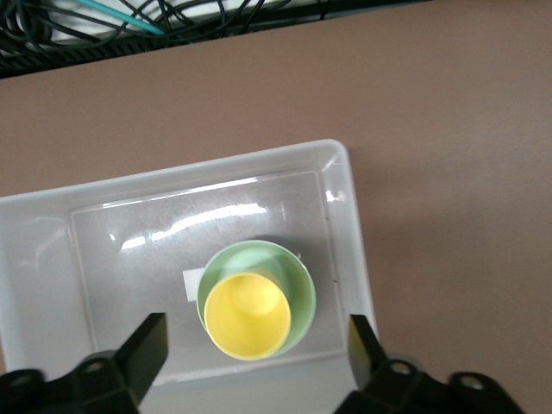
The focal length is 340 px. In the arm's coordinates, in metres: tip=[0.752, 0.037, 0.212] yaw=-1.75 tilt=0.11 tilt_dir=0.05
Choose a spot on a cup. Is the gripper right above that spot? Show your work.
Cup: pixel (255, 292)
Where the gripper would land: (271, 284)
Error right in the image ≈ -0.017 m
Error up in the image ≈ -0.013 m
Image right, in the arm's axes = (cos(yaw), sin(yaw)) = (cos(-1.75), sin(-1.75)) = (-0.178, -0.984)
Image up, in the arm's axes = (-sin(yaw), cos(yaw)) = (0.984, -0.178)
Move = error right × image right + error up × image up = -0.017 × (-0.178, -0.984) + (-0.013) × (0.984, -0.178) = (-0.010, 0.019) m
Target = tip + move = (0.752, 0.037) + (-0.010, 0.019) = (0.742, 0.056) m
Distance to move = √((-0.010)² + 0.019²) = 0.021 m
Lined up (within 0.02 m)? 0.021 ≥ 0.02, so no
